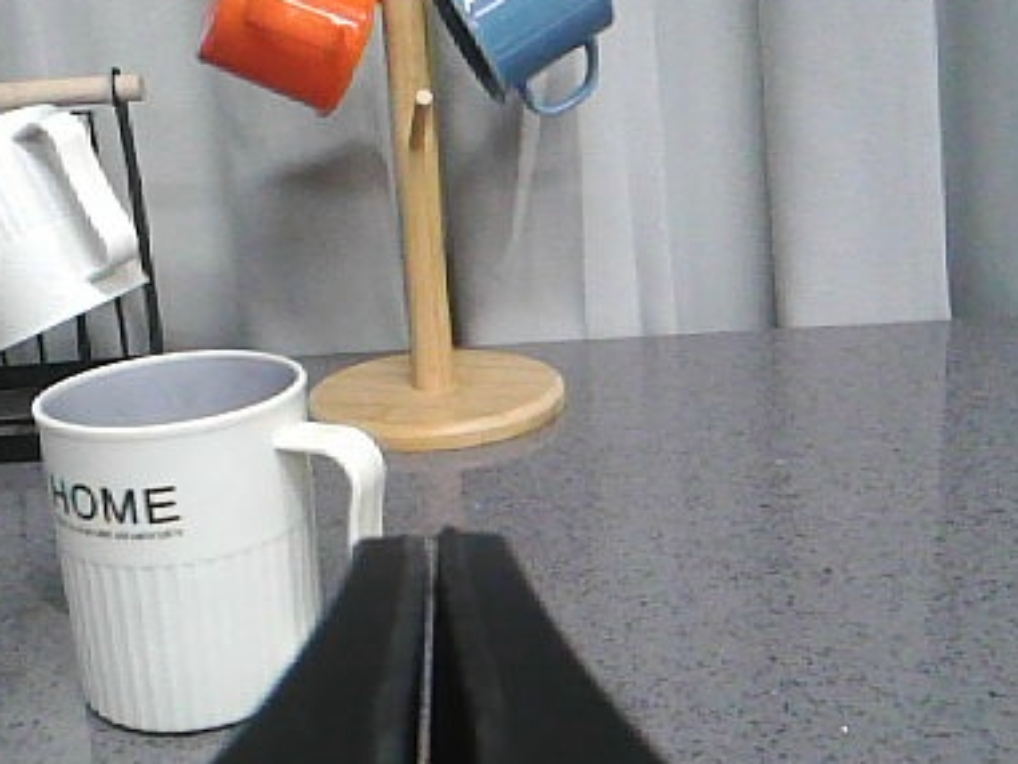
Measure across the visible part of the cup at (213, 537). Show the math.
True span ≈ 9.6 cm
Edge pixels: (62, 564), (383, 507)
Apparent span = √((383 - 62)² + (564 - 507)²) = 326 px
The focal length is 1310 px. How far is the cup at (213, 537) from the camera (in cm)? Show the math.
Depth = focal length × true span / apparent span = 1310 × 9.6 / 326 = 38.6 cm
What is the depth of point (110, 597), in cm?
38.3
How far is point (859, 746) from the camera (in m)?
0.365
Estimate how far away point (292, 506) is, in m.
0.394
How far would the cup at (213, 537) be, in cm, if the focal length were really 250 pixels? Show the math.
Depth = focal length × true span / apparent span = 250 × 9.6 / 326 = 7.4 cm
